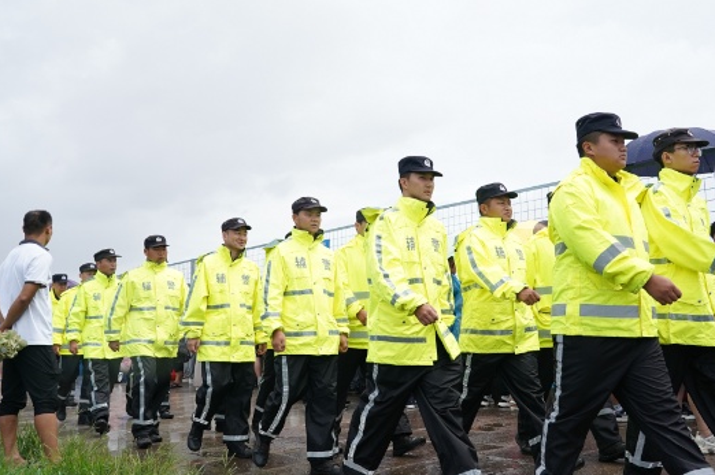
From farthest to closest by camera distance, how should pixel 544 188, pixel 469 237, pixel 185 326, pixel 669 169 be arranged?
pixel 544 188 → pixel 185 326 → pixel 469 237 → pixel 669 169

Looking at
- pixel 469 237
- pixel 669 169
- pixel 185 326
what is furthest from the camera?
pixel 185 326

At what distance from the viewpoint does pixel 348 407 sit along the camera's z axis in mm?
11624

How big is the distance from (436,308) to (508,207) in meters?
1.71

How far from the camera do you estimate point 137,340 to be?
902 centimetres

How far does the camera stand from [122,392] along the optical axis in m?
17.2

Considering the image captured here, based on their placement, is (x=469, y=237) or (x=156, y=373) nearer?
(x=469, y=237)

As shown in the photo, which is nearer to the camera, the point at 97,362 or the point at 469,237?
the point at 469,237

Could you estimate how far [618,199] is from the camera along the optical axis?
455 cm

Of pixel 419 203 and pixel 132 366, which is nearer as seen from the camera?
pixel 419 203

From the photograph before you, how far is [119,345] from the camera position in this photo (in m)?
9.30

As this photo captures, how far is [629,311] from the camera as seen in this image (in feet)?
13.9

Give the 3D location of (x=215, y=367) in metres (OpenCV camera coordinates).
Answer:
(-1.32, 1.21, 8.01)

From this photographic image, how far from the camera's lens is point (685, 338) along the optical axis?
4769 millimetres

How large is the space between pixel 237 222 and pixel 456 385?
143 inches

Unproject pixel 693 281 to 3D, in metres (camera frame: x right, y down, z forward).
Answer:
(1.97, 0.26, 4.87)

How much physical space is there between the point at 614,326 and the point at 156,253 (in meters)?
6.23

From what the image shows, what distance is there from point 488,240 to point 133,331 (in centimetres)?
428

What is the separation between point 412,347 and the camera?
528 centimetres

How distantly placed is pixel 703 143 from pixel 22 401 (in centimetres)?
536

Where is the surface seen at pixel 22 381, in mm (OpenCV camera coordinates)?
(-2568, 1101, 6642)

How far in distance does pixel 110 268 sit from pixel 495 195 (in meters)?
6.15

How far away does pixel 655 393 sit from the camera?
4.26 metres
